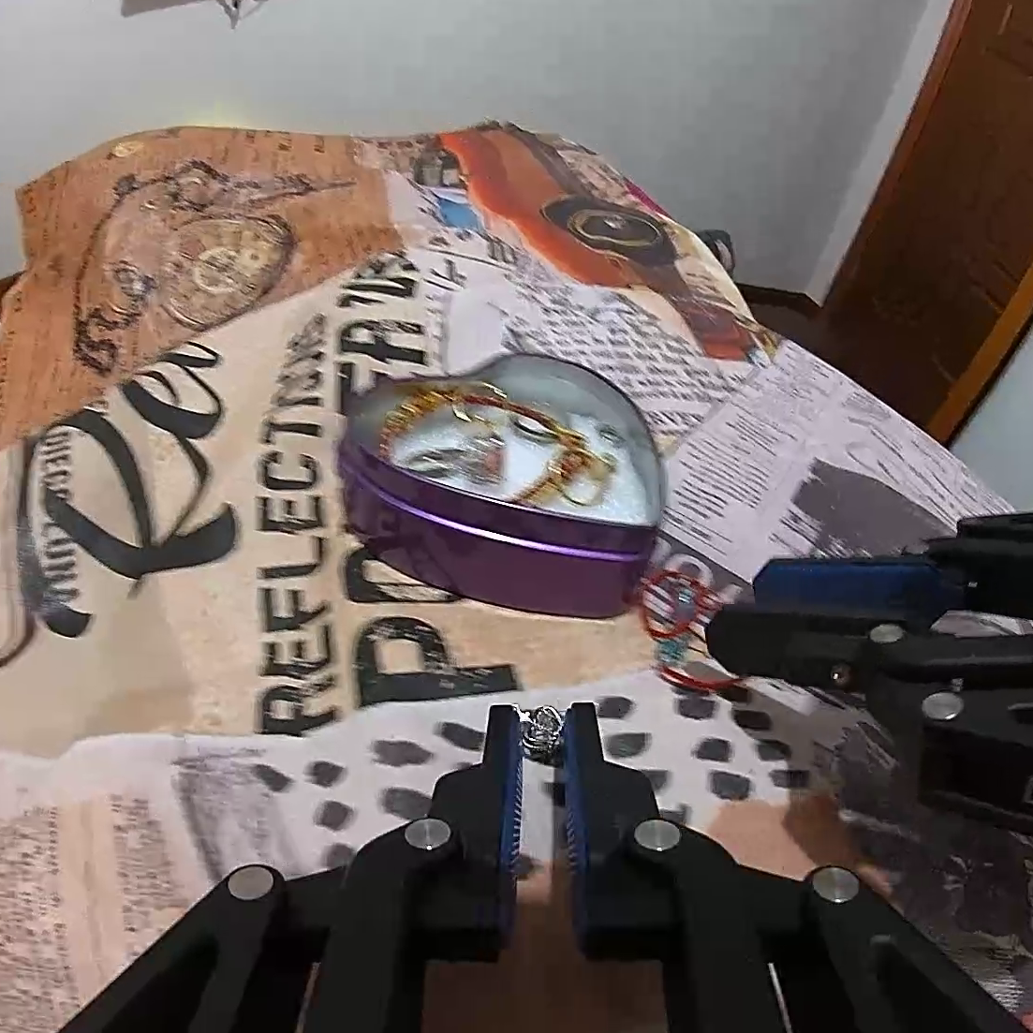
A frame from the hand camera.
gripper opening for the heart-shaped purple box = 9.4 cm
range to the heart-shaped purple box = 15.1 cm
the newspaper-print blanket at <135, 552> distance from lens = 17.0 cm
